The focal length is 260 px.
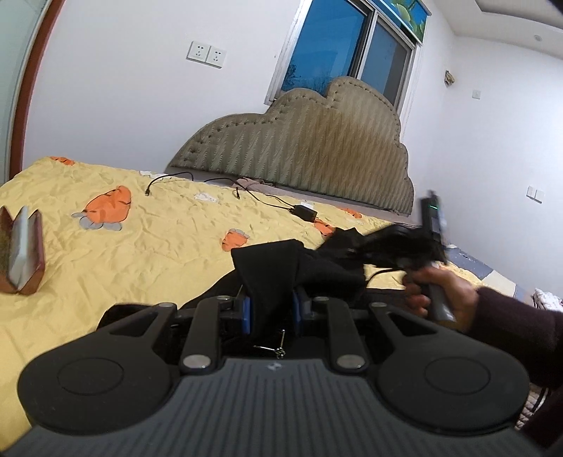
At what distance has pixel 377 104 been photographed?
1575 mm

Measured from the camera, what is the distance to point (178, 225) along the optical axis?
0.486m

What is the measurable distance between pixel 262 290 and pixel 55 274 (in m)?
0.262

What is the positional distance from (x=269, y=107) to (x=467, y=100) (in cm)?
213.7

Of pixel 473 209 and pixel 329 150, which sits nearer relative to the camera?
pixel 329 150

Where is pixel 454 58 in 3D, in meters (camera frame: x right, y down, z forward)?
(1.941, -1.747, 1.919)

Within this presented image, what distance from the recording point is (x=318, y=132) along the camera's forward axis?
141.5cm

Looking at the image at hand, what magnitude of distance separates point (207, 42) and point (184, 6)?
228mm

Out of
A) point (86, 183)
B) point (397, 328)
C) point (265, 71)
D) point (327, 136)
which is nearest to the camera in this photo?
point (397, 328)

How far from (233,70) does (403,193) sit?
1.783 m

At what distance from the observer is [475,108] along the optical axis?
182.5 cm

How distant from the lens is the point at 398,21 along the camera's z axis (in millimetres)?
1459

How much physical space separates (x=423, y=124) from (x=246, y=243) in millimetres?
2255

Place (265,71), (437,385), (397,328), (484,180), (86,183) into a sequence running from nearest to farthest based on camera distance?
(437,385)
(397,328)
(86,183)
(265,71)
(484,180)

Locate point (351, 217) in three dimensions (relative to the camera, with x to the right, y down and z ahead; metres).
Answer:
(0.326, -0.011, 1.080)

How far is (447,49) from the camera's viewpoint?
186.3 centimetres

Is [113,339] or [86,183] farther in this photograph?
[86,183]

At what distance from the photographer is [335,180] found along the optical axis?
64.24 inches

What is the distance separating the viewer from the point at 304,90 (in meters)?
1.279

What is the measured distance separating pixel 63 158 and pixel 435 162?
109.67 inches

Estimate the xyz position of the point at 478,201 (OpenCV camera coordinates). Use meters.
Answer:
(1.846, -0.163, 1.843)

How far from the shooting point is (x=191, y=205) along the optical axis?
1.990 ft
